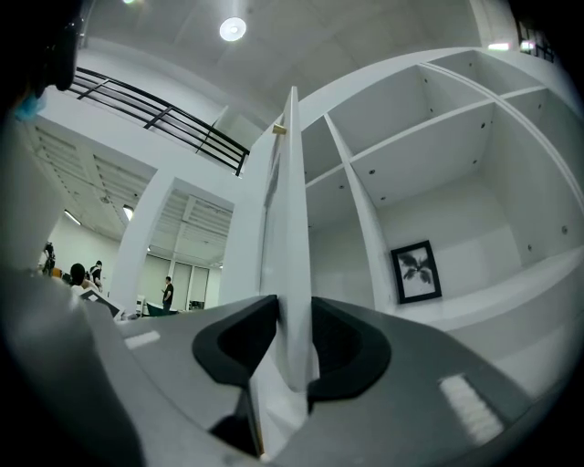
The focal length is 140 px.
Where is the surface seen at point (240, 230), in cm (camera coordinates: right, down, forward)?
(-50.2, -0.1, 123.8)

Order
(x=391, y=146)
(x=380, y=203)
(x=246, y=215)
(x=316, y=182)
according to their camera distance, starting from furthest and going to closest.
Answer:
(x=246, y=215)
(x=380, y=203)
(x=316, y=182)
(x=391, y=146)

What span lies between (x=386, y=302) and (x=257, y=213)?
1.010 m

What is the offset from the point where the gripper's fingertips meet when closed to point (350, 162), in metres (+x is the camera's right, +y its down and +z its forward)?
(0.130, -0.200, 0.162)

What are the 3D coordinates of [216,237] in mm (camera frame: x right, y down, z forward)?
(-1722, 161, 2826)

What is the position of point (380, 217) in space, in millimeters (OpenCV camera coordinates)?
(279, -42, 403)

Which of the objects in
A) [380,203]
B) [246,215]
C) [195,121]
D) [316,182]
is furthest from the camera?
[195,121]

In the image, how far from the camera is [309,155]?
0.578 meters

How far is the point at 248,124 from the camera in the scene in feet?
9.153

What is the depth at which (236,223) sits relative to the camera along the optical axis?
138.7cm

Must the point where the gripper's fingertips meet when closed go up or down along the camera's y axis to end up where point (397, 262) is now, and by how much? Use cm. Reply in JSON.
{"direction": "down", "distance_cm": 3.5}

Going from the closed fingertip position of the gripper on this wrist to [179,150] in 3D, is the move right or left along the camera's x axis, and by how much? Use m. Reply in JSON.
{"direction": "left", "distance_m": 1.318}

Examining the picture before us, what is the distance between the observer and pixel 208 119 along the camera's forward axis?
200.2 cm

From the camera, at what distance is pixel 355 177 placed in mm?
252

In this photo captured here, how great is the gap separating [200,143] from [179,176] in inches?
35.17

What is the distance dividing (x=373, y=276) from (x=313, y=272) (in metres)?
0.359

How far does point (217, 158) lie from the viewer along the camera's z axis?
178.5 centimetres

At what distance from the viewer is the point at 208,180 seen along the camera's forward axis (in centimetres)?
142.0

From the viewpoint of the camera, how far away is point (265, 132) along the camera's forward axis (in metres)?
1.857

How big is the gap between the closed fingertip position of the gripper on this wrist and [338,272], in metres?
0.385

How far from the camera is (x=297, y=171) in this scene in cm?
13.7

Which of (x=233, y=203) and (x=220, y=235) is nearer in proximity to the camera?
(x=233, y=203)

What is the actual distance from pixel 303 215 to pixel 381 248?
20.7 cm

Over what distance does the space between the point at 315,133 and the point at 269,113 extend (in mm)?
3385

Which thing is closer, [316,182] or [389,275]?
[389,275]

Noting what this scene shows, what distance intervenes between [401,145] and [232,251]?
1359mm

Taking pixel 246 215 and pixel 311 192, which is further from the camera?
pixel 246 215
